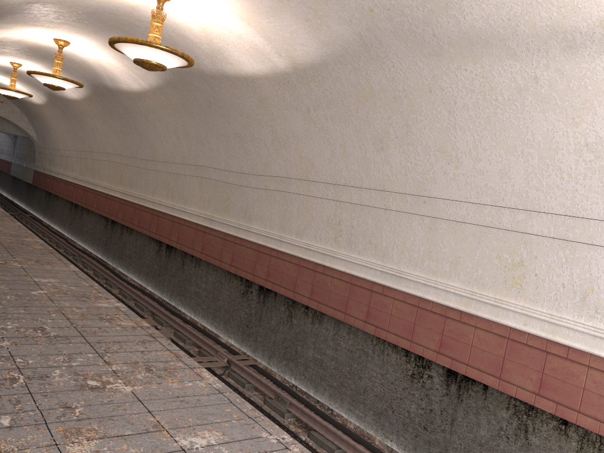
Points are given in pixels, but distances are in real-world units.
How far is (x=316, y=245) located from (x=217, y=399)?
3654 mm

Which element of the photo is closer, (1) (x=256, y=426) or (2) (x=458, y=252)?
(1) (x=256, y=426)

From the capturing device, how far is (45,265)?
8757 mm

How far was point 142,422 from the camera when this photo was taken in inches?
155

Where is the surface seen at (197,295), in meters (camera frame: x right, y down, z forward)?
(-2.18, 1.44, 10.88)

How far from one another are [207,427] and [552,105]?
3969 millimetres

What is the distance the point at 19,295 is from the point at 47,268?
75.4 inches

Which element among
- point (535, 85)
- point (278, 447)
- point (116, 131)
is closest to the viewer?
point (278, 447)

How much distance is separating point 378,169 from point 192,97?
14.7 ft

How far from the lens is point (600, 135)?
4420 millimetres

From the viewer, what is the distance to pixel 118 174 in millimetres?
14993

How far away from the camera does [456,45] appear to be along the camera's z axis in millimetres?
4842

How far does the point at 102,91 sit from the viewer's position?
505 inches

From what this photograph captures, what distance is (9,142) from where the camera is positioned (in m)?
29.0

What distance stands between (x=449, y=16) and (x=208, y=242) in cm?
708

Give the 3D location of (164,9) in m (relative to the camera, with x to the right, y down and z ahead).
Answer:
(-1.82, -2.87, 6.93)

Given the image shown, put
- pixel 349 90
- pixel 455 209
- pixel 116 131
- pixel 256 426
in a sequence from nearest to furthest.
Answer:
pixel 256 426 < pixel 455 209 < pixel 349 90 < pixel 116 131

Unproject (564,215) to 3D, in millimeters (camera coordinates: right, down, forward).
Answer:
(2461, -102, 4909)

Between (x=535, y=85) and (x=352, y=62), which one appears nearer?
(x=535, y=85)

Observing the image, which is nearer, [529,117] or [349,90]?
[529,117]

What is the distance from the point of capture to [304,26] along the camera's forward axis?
5902 mm

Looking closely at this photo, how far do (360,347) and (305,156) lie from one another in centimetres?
290

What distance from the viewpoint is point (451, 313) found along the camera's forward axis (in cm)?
599
